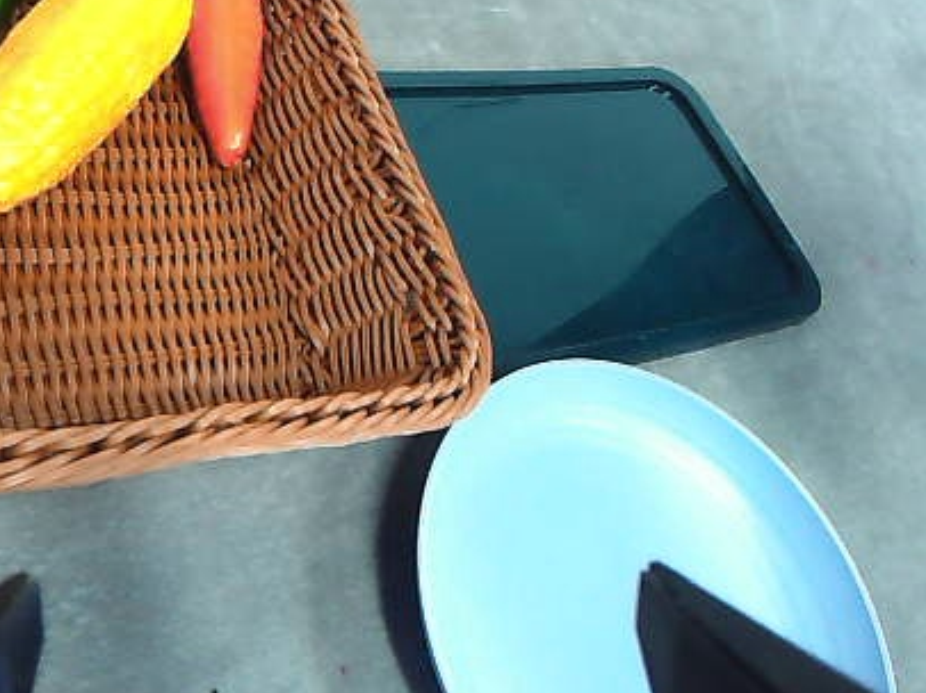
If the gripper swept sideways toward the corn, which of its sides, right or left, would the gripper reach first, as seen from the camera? Right
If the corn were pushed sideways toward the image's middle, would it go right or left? Right
